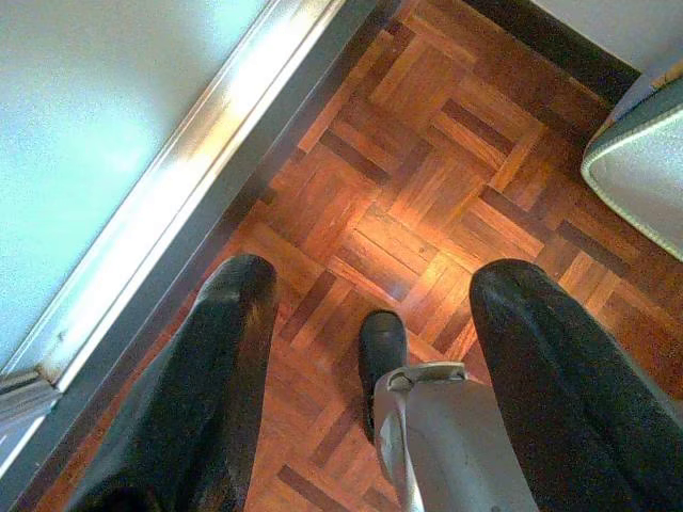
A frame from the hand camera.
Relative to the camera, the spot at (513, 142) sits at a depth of 662 mm.
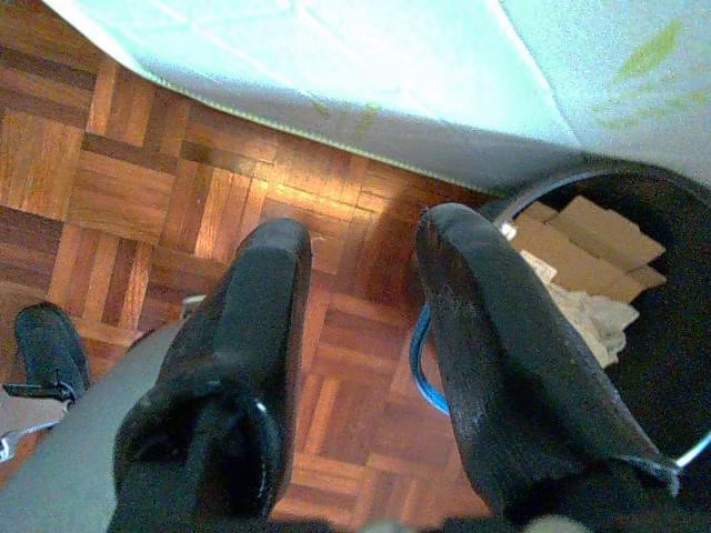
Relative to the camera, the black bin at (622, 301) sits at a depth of 482 mm.
